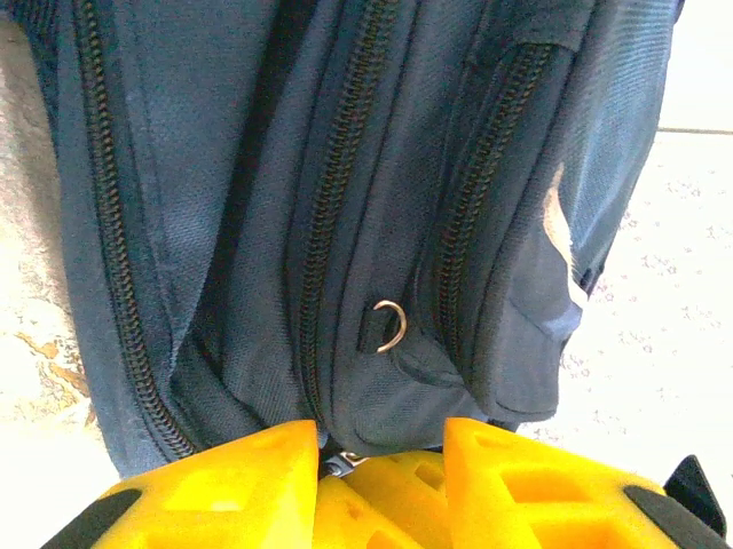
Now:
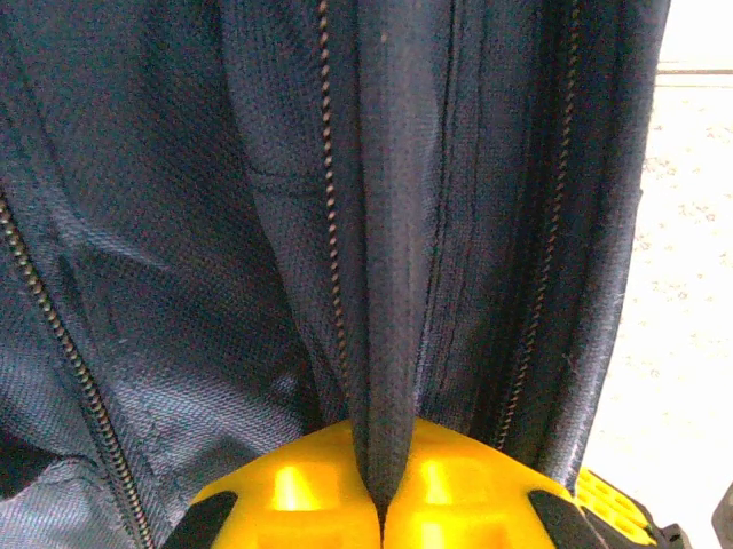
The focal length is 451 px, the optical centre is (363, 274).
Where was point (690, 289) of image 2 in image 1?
[651, 342]
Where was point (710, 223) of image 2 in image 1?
[668, 275]
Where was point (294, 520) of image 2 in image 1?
on the gripper
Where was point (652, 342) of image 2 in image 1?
[615, 396]
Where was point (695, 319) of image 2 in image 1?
[657, 373]
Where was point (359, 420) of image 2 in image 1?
on the gripper
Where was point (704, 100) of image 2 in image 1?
[657, 155]
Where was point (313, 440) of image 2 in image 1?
on the gripper
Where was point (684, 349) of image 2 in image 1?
[647, 403]
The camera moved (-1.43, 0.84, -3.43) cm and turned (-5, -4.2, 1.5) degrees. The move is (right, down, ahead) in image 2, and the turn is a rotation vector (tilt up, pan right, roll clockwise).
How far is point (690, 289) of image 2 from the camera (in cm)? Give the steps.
Match in image 1: (651, 342)
Lens distortion: small
Without the rotation = (651, 342) rotated by (5, 4.2, -1.5) degrees = (698, 296)
Shift in x = 698 - 690 = 8 px, too small to triangulate
Depth by eye ≈ 62.5 cm
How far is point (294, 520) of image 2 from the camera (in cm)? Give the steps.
Match in image 1: it moves with the camera, so can't triangulate
Depth by eye ≈ 5.9 cm
